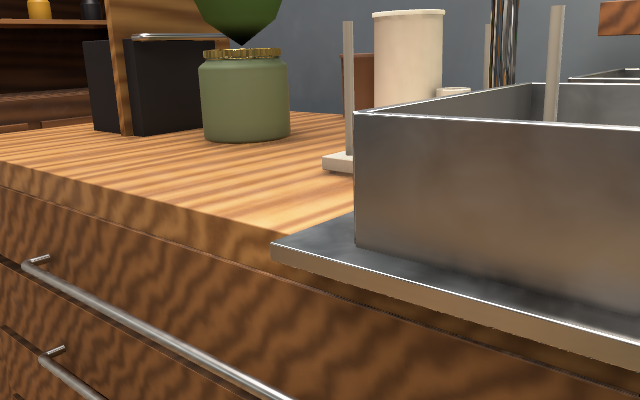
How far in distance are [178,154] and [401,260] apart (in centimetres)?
66.4

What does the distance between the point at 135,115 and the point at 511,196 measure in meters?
1.04

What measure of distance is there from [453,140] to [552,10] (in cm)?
28.8

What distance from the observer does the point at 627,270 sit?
1.115 feet

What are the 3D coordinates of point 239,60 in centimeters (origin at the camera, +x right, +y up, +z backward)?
(-15.3, 26.4, -106.9)

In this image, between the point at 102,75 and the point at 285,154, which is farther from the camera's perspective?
the point at 102,75

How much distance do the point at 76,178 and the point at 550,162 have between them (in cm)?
70.5

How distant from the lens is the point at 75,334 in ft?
3.14

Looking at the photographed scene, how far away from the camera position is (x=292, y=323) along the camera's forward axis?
57.6 cm

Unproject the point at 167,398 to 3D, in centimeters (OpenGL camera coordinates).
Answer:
(-21.4, -27.8, -79.0)

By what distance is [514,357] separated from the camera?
1.371ft

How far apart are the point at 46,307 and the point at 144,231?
16.39 inches

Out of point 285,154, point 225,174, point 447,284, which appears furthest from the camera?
point 285,154

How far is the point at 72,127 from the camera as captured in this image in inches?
57.42

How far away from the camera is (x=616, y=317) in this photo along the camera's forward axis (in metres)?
0.34

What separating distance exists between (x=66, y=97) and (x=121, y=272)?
1177mm

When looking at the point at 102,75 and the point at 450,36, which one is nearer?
the point at 102,75

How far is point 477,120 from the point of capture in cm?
38.3

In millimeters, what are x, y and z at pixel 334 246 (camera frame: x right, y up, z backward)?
(12, -40, -483)

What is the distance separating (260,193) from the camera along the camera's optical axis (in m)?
0.72

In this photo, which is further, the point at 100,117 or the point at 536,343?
the point at 100,117

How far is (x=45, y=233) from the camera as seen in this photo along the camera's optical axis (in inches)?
37.35

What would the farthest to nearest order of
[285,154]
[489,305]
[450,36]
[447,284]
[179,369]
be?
1. [450,36]
2. [285,154]
3. [179,369]
4. [447,284]
5. [489,305]
